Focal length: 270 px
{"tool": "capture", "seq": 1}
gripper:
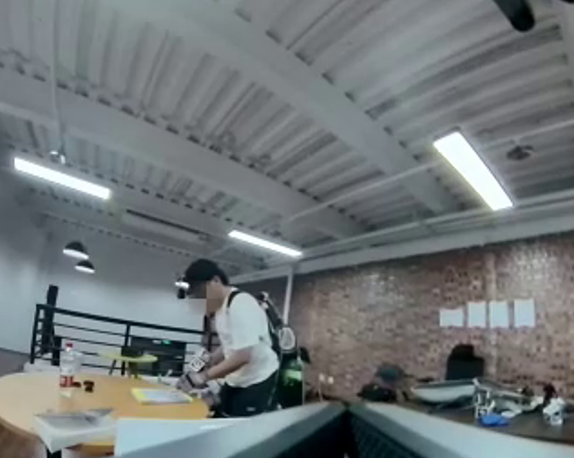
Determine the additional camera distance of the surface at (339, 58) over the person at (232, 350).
I'd say 0.33 m.
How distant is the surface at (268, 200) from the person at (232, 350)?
Roughly 2.15 m in a straight line.
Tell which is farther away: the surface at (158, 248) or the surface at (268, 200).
The surface at (158, 248) lies farther out.
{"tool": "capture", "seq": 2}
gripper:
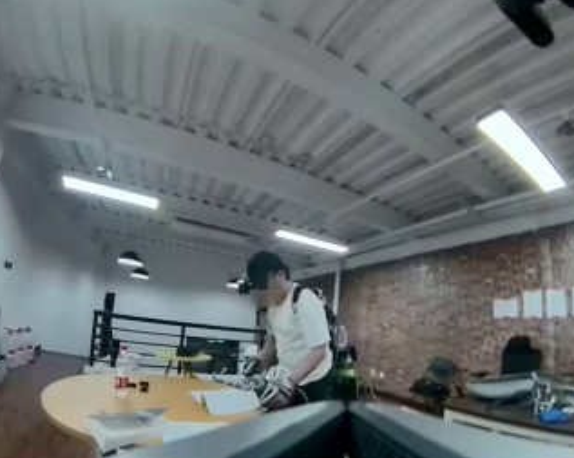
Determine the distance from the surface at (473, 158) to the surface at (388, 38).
Close to 1.59 m.
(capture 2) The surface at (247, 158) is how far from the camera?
Depth: 3.06 m.
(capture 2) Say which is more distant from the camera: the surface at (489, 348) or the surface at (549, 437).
I think the surface at (489, 348).
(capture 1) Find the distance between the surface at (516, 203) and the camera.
Looks like 2.17 m.
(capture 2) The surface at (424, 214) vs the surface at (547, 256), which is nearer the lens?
Should be the surface at (547, 256).
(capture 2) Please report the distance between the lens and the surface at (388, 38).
Roughly 1.57 m.
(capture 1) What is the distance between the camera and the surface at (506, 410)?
Around 0.98 m.
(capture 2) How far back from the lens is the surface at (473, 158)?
2.41 m, roughly.
